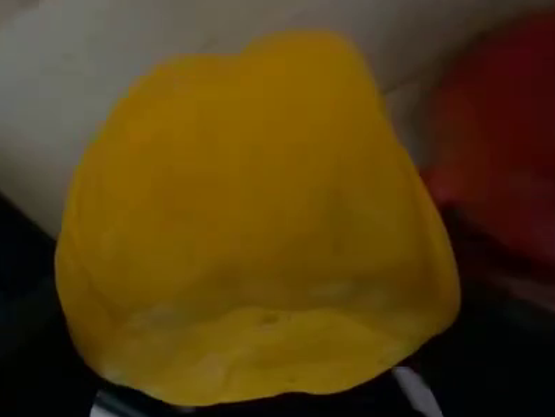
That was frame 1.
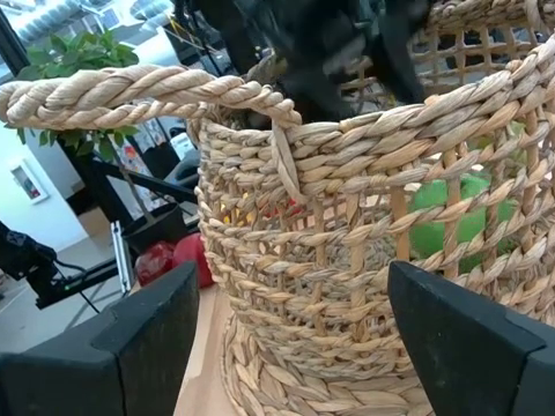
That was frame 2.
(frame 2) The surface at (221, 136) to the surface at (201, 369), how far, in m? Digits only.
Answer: 0.307
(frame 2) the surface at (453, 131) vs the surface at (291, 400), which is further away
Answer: surface at (291, 400)
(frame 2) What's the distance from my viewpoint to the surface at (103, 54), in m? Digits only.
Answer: 0.579
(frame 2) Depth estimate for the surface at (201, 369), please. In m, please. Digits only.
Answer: 0.405
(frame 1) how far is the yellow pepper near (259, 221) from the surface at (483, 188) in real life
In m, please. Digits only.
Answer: 0.093
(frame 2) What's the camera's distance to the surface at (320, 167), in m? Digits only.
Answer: 0.153
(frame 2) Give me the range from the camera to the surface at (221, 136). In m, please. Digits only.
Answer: 0.188
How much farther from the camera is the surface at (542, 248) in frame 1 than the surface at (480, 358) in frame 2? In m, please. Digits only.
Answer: 0.071
